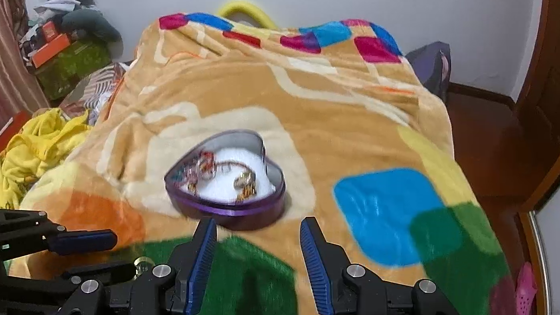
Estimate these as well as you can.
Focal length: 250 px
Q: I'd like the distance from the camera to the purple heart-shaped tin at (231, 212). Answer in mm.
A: 180 millimeters
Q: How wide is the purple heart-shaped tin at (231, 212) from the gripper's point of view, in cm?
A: 8.8 centimeters
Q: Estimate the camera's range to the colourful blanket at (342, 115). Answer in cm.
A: 28.4 centimeters
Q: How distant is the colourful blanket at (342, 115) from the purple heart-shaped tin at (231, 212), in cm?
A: 18.8 centimeters
